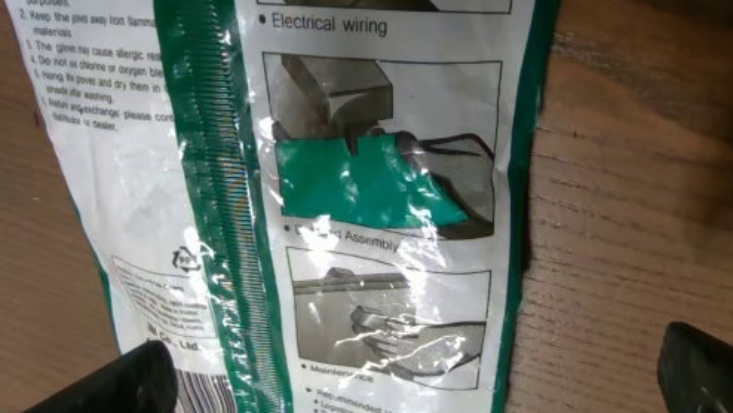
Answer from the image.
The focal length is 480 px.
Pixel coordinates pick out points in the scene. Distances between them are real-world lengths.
The vector from the point at (193, 161) to the point at (401, 64) has a length of 0.06 m.
The point at (193, 161) is at a depth of 0.12 m.
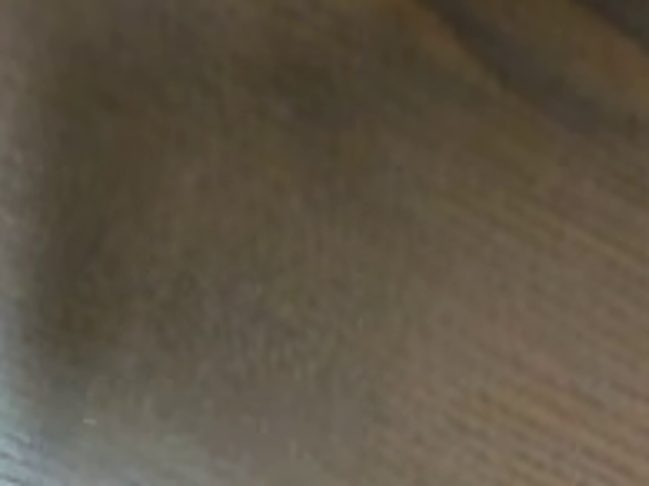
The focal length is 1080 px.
The vector from the point at (391, 394) to the point at (334, 407) has a length of 0.01 m.
The point at (510, 271) is at a depth of 0.21 m.
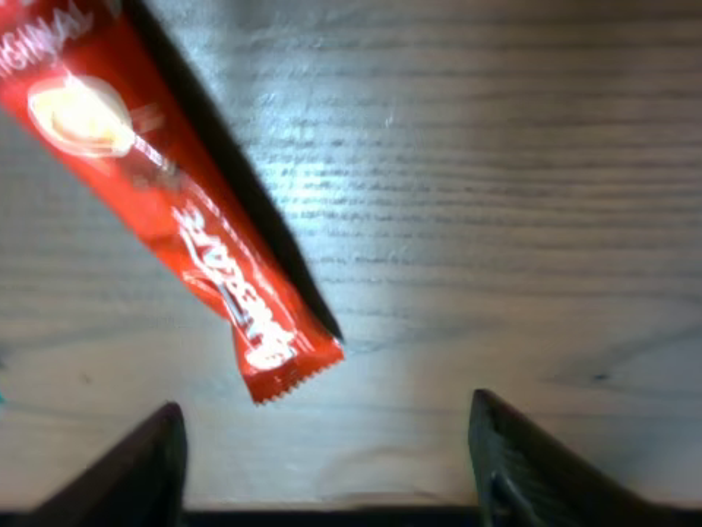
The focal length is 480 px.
The vector from the point at (148, 212) to the point at (277, 354) has a length of 0.06 m.
The point at (277, 354) is at a depth of 0.14 m.
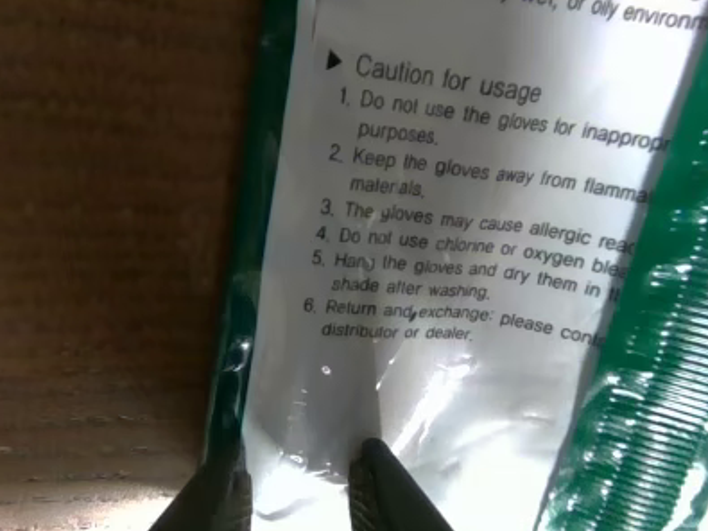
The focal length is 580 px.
The vector from the point at (219, 18) to the point at (140, 246) has a length of 0.03 m.
The point at (140, 246) is at a depth of 0.08 m.
